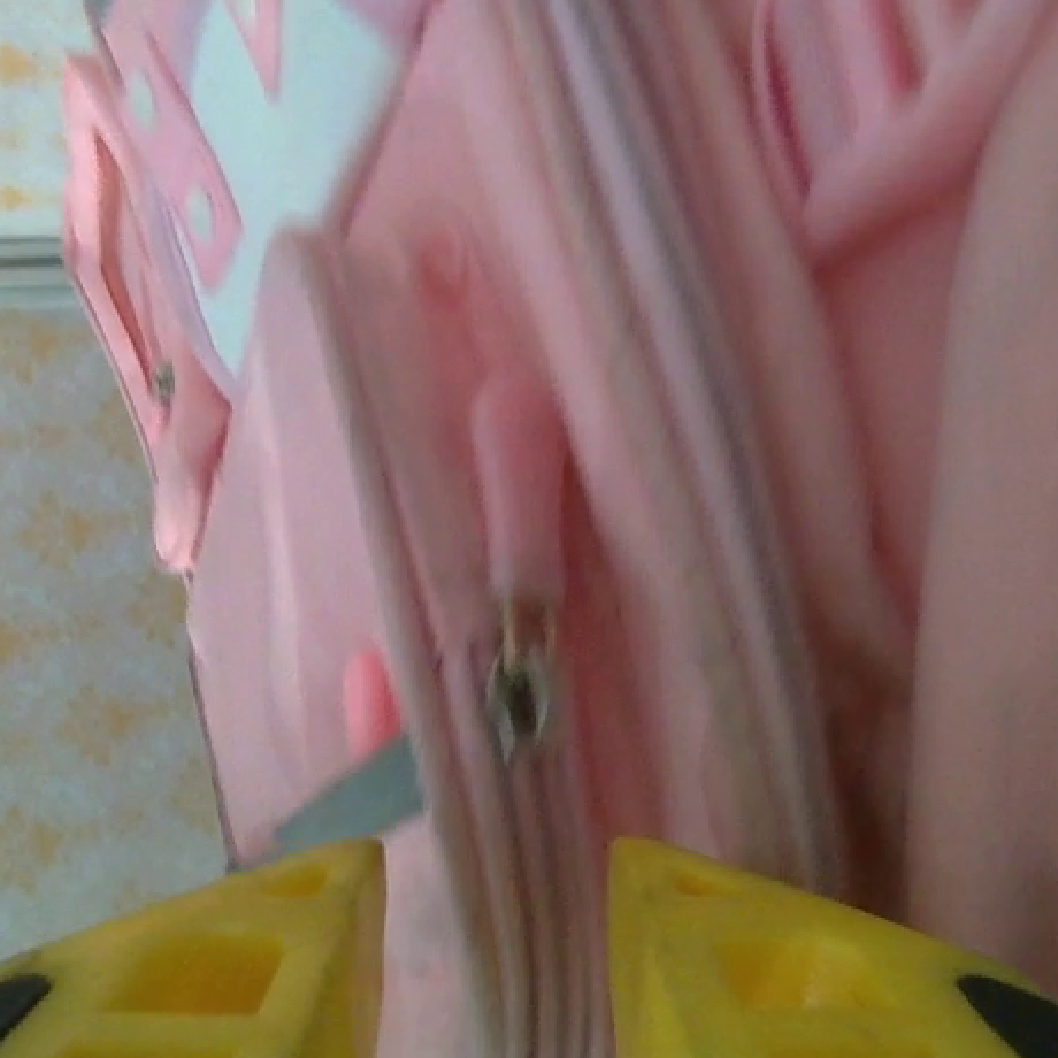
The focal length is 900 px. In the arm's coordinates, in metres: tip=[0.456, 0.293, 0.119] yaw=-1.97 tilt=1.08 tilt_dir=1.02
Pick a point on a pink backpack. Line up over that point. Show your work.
Pink backpack: pixel (675, 405)
Going straight down, the gripper lands at: (664, 820)
Error right in the image ≈ -0.005 m
Error up in the image ≈ 0.047 m
Image right, in the arm's axes = (cos(yaw), sin(yaw)) = (cos(-1.97), sin(-1.97)) = (-0.389, -0.921)
Image up, in the arm's axes = (-sin(yaw), cos(yaw)) = (0.921, -0.389)
Move = error right * image right + error up * image up = -0.005 * (-0.389, -0.921) + 0.047 * (0.921, -0.389) = (0.045, -0.014) m
New position = tip + move = (0.456, 0.293) + (0.045, -0.014) = (0.501, 0.279) m
Length of the move = sqrt(0.045^2 + (-0.014)^2) = 0.047 m
Lined up before moving (within 0.02 m)? 0.047 >= 0.02, so no
